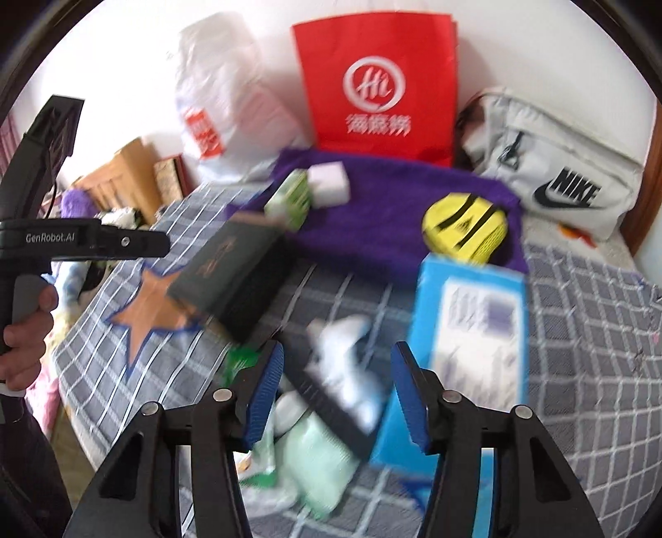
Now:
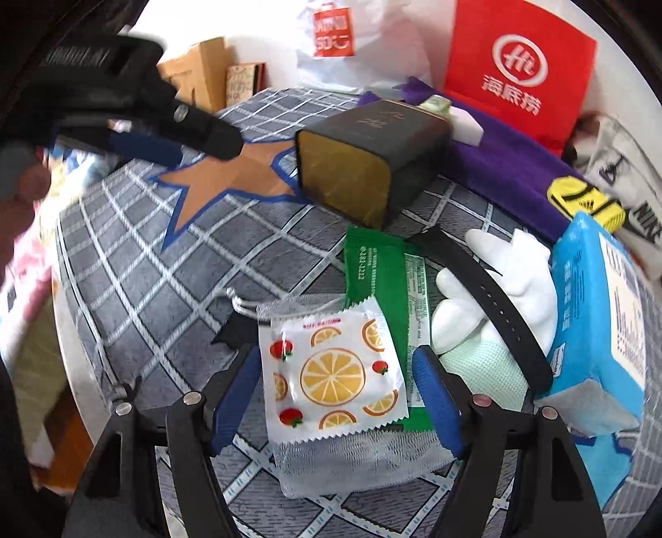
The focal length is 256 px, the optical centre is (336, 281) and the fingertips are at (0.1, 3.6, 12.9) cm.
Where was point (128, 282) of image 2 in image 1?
[112, 406]
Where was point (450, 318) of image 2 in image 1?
[281, 410]
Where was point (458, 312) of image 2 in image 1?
[285, 405]
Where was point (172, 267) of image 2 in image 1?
[134, 394]
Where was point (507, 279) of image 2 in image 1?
[327, 370]
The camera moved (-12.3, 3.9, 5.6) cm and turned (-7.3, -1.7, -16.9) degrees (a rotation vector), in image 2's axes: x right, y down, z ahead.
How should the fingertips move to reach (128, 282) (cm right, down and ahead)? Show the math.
Same point in image 1: (112, 406)
Lens distortion: too large to triangulate
Depth ≈ 15.0 cm
Right of the camera ≈ -16.2 cm
Down from the camera ≈ 0.0 cm
Offset = (right, down, depth) − fingertips = (-16.2, 0.0, 15.0) − (0.1, 3.6, 12.9) = (-16.3, -3.6, 2.1) cm
Between the fingers? no
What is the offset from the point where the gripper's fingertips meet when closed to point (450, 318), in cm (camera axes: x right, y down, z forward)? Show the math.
Same point in image 1: (281, 410)
Lens distortion: too large to triangulate
Depth ≈ 12.9 cm
Right of the camera ≈ 6.2 cm
Down from the camera ≈ 2.0 cm
Offset = (right, down, depth) − fingertips = (6.2, 2.0, 12.9) − (0.1, 3.6, 12.9) = (6.1, -1.6, 0.0) cm
Between the fingers? no
